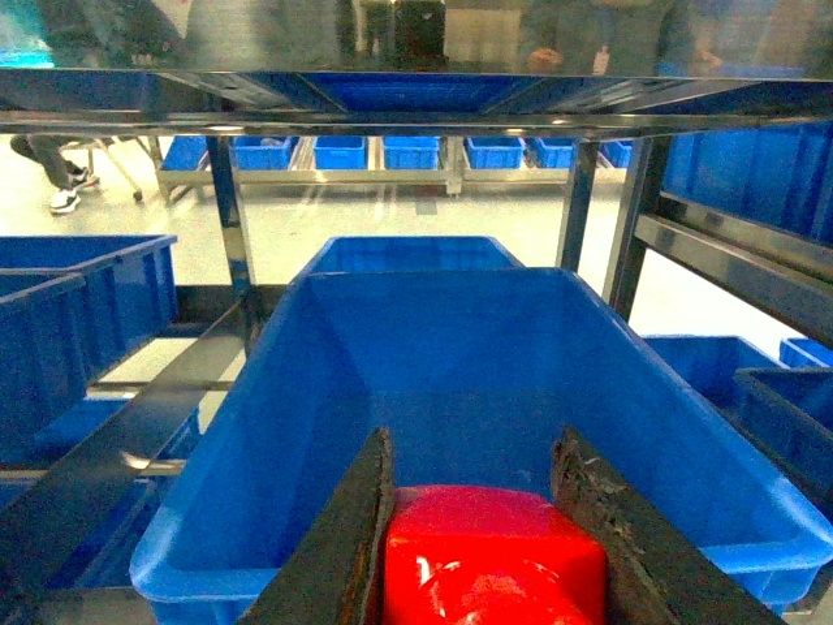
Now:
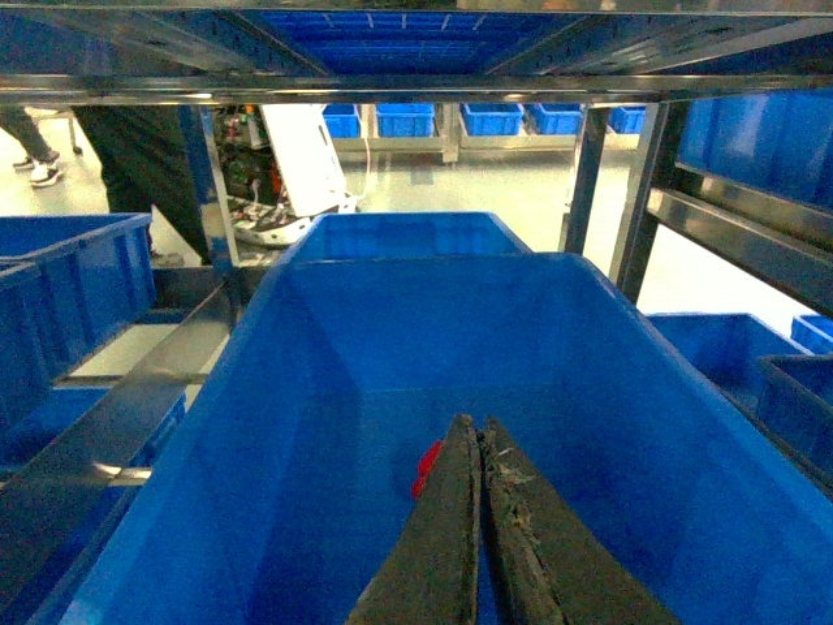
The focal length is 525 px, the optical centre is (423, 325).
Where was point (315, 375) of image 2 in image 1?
[330, 377]
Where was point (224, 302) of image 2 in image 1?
[241, 318]
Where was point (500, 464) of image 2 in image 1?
on the gripper
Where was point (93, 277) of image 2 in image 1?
[125, 290]
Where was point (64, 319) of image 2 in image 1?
[100, 327]
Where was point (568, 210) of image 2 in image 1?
[562, 237]
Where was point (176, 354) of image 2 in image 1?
[198, 363]
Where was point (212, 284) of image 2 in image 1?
[230, 301]
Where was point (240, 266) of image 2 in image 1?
[257, 284]
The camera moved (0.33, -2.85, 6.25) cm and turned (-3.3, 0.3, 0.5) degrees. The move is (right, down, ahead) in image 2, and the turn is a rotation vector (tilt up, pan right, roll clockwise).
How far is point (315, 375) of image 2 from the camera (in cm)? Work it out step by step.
In image 1: (330, 377)
Lens distortion: small
Without the rotation = (330, 377) rotated by (3.3, -0.3, -0.5) degrees = (328, 347)
Shift in y = 347 − 375 = -28 px
Pixels from centre = 347 − 325 = 22 px
Depth = (focal length × move down − pixels from centre × move ahead) ÷ shift = (525 × (-2.85) − 22 × 6.25) ÷ (-28) = (-1496.25 − 137.5) ÷ (-28) = -1633.75 ÷ (-28) = 58.3 cm
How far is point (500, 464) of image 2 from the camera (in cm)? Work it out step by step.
In image 1: it moves with the camera, so can't triangulate
Depth by eye ≈ 8.4 cm
